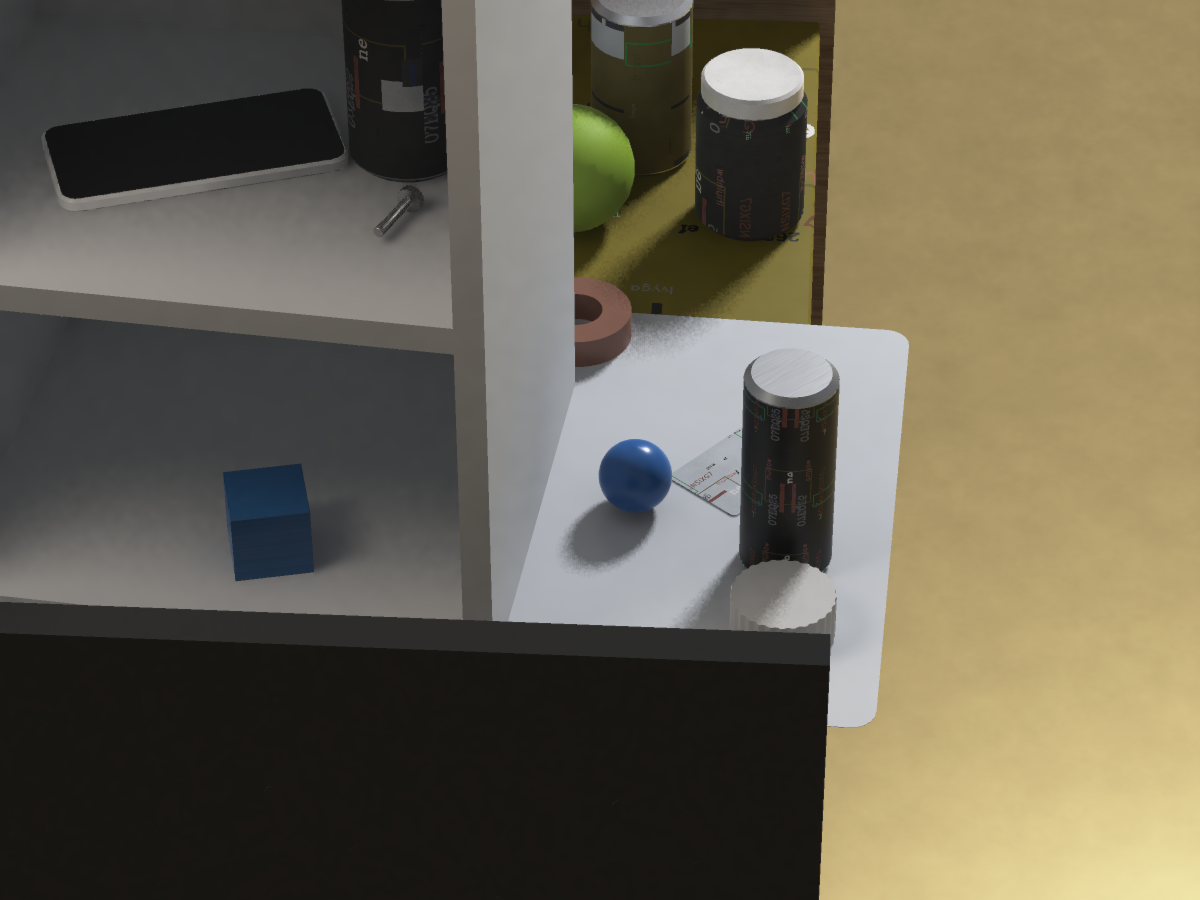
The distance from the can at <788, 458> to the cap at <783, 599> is 0.08 m.
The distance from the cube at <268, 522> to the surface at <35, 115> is 0.26 m.
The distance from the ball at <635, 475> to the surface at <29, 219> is 0.38 m.
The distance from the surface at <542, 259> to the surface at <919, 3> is 2.26 m.
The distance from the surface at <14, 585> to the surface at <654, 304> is 0.46 m.
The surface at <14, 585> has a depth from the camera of 2.09 m.
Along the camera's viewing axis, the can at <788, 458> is 2.06 m out.
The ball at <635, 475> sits 2.14 m from the camera.
